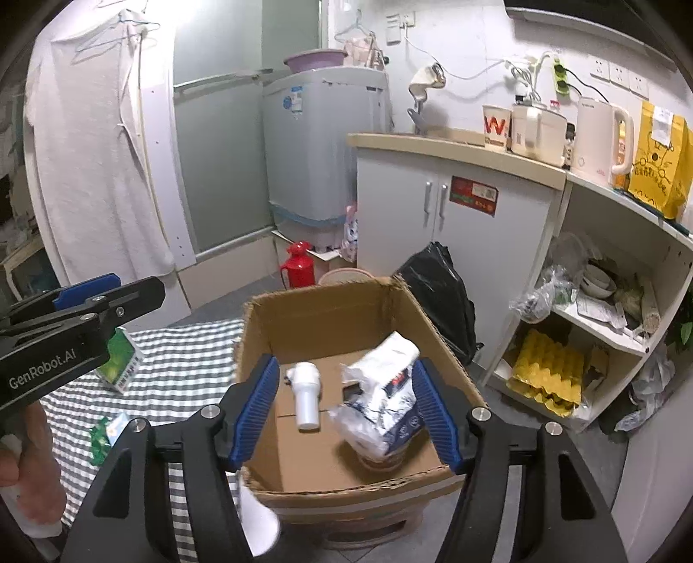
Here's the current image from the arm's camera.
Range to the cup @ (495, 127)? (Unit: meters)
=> It's roughly 0.524 m from the lens.
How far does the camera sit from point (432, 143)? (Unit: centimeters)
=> 63.8 cm or so.
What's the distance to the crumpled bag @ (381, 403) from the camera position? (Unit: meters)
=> It's roughly 0.223 m from the lens.
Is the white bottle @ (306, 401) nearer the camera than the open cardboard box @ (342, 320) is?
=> Yes
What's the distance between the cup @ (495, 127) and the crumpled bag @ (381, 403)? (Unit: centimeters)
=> Around 70.2 cm.
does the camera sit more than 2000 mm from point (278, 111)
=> No
